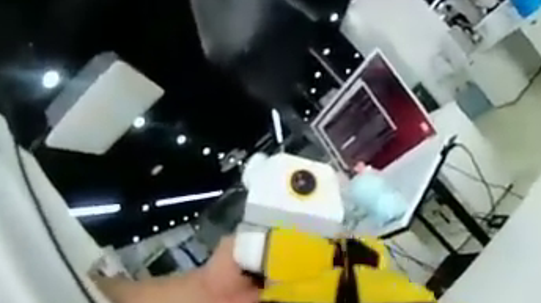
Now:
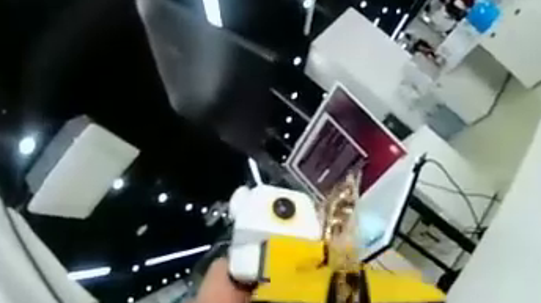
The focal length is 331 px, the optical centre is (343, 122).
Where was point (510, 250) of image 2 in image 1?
[523, 250]
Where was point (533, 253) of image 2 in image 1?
out of view
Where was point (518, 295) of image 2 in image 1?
[524, 299]
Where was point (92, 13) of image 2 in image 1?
out of view
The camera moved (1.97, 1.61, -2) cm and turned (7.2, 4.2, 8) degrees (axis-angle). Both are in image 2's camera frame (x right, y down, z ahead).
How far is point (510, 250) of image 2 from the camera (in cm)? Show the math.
In image 1: (523, 250)
Lens distortion: too large to triangulate
Depth ≈ 52.7 cm
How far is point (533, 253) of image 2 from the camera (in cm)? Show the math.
In image 1: out of view, so can't triangulate
Depth ≈ 44.6 cm
